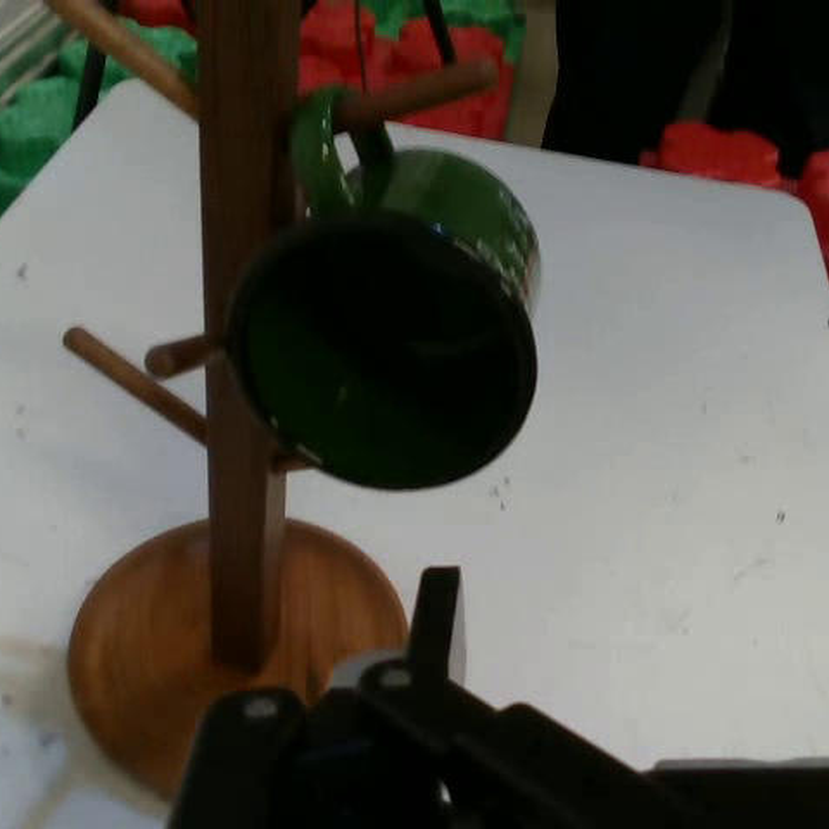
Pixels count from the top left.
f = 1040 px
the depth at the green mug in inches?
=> The green mug lies at roughly 14.6 inches from the camera.
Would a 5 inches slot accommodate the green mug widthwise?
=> yes
